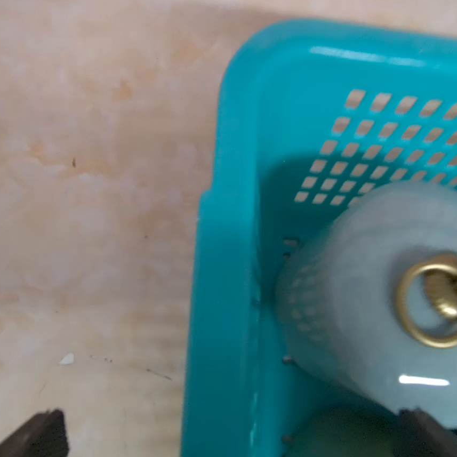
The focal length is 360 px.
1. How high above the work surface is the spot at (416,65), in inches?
Its height is 4.1 in.
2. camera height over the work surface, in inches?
It's 8.0 in up.
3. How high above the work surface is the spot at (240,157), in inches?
Its height is 4.1 in.
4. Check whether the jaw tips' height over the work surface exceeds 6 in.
no
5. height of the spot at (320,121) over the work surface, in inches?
It's 2.9 in up.
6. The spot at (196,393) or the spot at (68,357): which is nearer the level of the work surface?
The spot at (68,357) is lower.
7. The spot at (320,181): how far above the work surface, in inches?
Its height is 1.5 in.
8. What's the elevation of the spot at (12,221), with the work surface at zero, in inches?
Its height is 0.0 in.
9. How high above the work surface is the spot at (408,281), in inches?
Its height is 3.9 in.
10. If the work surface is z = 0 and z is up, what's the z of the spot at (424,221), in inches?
It's 3.8 in up.
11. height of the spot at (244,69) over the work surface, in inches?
It's 4.1 in up.
